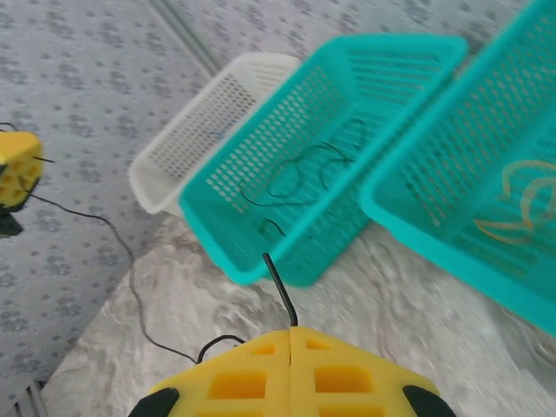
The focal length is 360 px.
Q: I want to know how far point (x=146, y=115) is from the camera. (in cm)
A: 76.5 cm.
Q: Depth estimate for point (x=521, y=5), please. (in cm)
A: 41.4 cm.
Q: Which is nearer to the camera, would you say: point (x=440, y=209) or point (x=198, y=264)?
A: Point (x=440, y=209).
